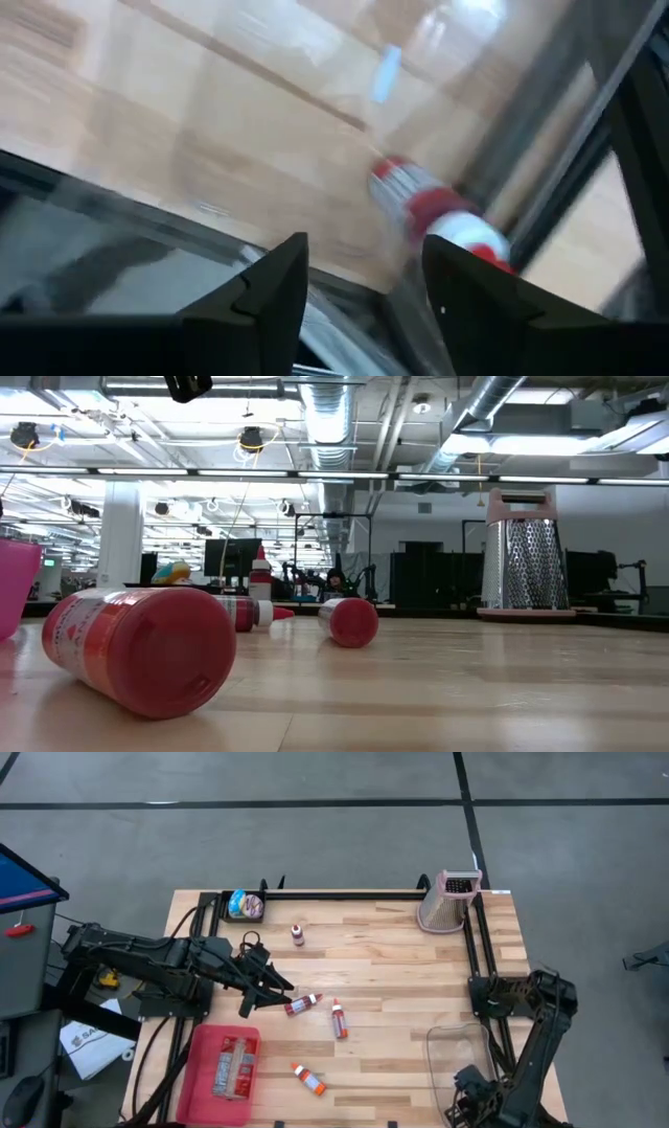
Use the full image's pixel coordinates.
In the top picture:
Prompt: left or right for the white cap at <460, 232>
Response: right

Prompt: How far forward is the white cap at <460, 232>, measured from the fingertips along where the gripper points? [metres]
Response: 0.024

